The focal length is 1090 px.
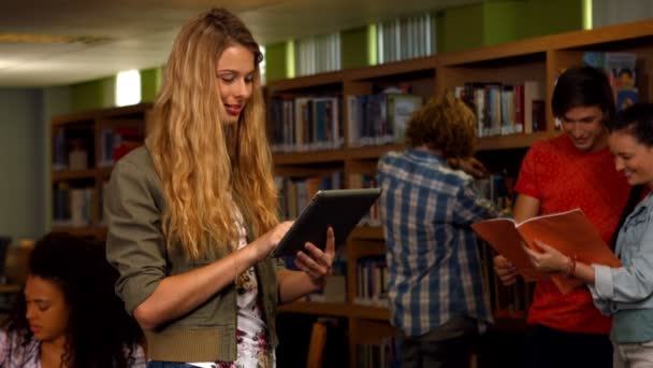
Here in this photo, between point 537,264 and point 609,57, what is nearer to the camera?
point 537,264

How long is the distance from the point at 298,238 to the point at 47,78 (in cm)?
946

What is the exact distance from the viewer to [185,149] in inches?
88.4

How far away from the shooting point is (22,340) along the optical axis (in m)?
3.51

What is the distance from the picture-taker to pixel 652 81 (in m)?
4.56

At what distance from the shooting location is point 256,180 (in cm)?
245

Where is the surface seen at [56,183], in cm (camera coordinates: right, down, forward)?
(-240, 0, 963)

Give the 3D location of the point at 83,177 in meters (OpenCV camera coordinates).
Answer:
(-2.04, -0.06, 9.10)

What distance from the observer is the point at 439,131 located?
435 cm

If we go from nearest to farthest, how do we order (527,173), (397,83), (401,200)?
(527,173), (401,200), (397,83)

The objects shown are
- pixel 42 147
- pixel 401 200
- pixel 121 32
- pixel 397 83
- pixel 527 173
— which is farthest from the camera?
pixel 42 147

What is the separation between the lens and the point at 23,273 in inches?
398

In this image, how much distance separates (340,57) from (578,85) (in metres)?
5.12

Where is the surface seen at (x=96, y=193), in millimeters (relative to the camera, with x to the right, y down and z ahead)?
(-1864, 74, 8789)

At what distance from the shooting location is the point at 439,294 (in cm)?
431

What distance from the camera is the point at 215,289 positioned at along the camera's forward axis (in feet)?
7.09

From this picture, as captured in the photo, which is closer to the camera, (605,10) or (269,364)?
(269,364)

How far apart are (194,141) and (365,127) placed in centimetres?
382

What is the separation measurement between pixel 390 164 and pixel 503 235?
4.19 feet

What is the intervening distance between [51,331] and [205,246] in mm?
1395

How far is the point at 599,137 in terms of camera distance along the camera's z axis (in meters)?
3.52

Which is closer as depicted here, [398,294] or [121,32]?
[398,294]

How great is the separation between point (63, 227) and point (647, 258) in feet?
23.5
